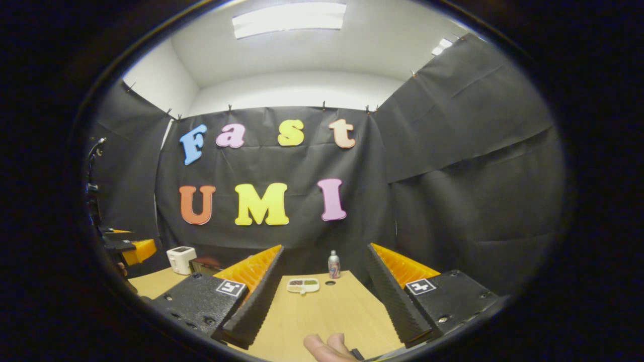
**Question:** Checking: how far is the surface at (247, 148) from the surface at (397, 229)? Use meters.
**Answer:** 1.279 meters

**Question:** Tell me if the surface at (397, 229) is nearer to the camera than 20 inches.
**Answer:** Nope

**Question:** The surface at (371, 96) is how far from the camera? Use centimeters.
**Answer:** Close to 156.0 centimeters.

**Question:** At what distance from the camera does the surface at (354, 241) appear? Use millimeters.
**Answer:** Somewhere near 1035 millimeters.

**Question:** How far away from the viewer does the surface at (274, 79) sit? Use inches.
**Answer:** It's about 57.8 inches away.

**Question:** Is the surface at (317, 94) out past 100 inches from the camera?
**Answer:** Nope

